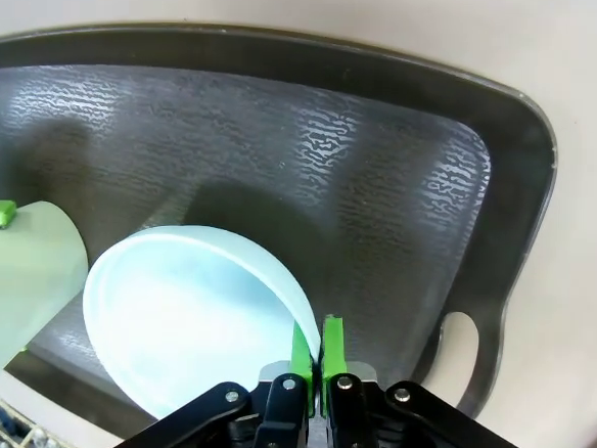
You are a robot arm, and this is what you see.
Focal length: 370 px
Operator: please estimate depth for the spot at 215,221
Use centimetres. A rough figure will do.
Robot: Approximately 18 cm
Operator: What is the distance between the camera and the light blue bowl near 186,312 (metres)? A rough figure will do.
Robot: Approximately 0.17 m
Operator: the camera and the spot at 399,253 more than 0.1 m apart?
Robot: Yep
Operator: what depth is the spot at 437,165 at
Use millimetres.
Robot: Approximately 149 mm
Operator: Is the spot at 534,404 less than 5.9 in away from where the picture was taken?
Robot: Nope
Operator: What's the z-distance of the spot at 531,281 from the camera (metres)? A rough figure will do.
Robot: Approximately 0.16 m
